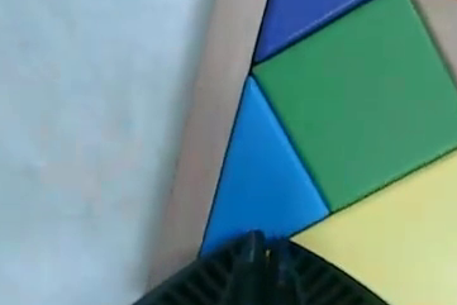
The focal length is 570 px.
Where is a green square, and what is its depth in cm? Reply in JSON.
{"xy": [367, 104], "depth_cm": 12.1}
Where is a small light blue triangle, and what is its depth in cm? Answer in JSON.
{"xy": [255, 179], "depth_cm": 12.5}
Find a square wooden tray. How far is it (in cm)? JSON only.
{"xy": [209, 85], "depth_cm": 12.2}
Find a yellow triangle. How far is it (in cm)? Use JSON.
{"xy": [450, 262], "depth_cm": 13.0}
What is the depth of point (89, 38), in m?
0.13
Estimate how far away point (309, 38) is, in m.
0.12
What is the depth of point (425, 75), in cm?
12.0
